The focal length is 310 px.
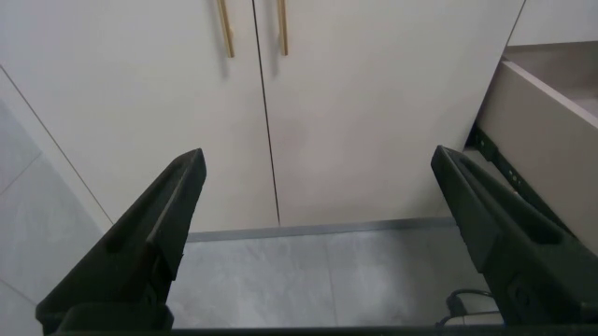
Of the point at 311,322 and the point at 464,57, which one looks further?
the point at 311,322

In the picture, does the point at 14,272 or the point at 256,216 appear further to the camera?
the point at 256,216

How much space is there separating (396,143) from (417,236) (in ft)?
1.314

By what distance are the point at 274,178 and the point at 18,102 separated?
0.472 meters

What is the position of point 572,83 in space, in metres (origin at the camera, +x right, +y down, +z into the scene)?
(0.653, -0.213, 0.708)

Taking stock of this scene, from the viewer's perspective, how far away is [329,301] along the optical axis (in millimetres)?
766

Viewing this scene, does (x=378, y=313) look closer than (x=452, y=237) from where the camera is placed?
Yes

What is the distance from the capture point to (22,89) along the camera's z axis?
483 mm

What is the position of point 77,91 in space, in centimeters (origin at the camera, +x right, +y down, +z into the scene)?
(-37.0, -13.6, 49.4)

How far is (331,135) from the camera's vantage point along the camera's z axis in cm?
60.3

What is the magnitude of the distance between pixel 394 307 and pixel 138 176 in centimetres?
67.5

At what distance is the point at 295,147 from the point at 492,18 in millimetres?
399

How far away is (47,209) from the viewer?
1.884ft

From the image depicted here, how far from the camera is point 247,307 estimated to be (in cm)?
76.0

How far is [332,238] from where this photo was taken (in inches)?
35.97

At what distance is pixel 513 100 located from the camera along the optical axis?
0.523m

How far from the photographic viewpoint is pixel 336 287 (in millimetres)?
796
